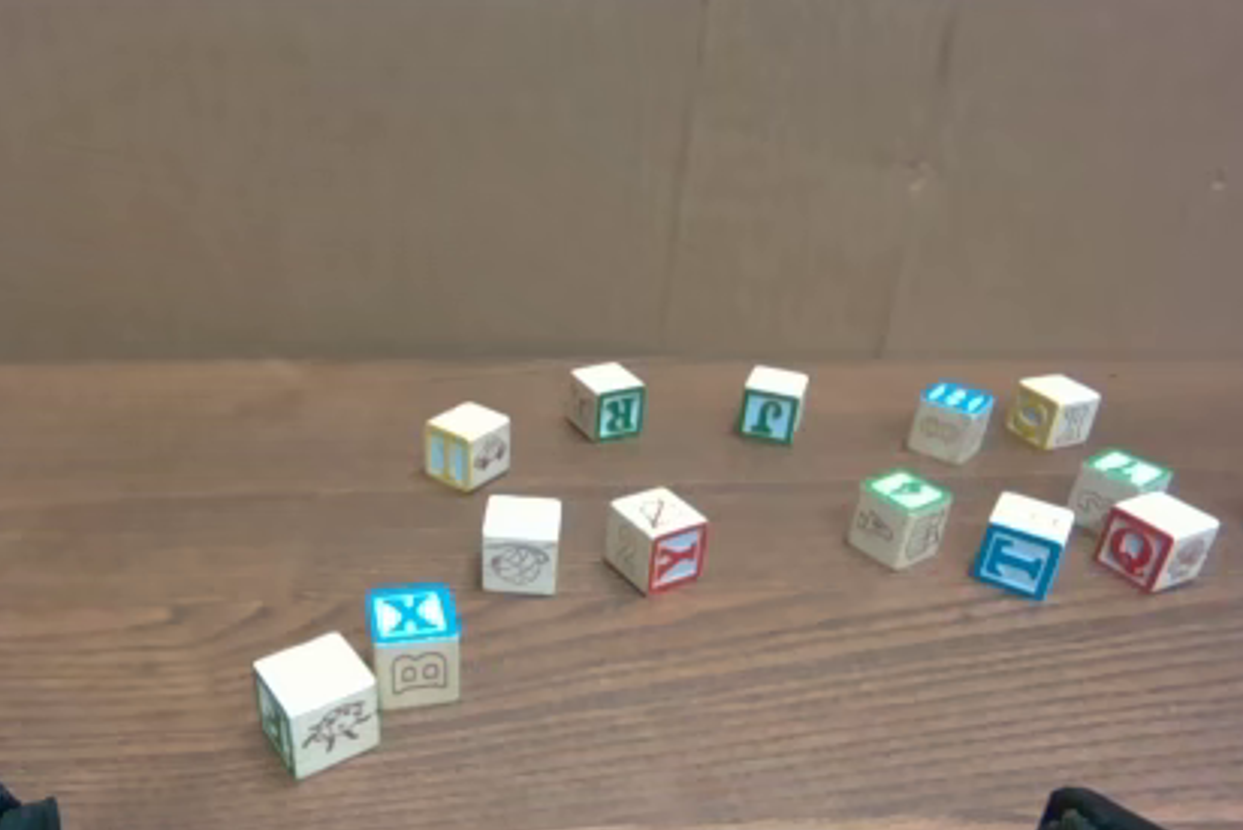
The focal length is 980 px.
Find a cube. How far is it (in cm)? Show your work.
Pixel: (312, 677)
Edges: (296, 646), (340, 761)
Size in pixels = √((340 - 296)² + (761 - 646)²) = 123 px
Physical size ≈ 4.0 cm
Depth = focal length · physical size / size in pixels = 980 · 4.0 / 123 = 31.9 cm
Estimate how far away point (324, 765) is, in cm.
32.1
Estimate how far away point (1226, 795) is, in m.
0.322
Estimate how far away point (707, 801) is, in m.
0.315
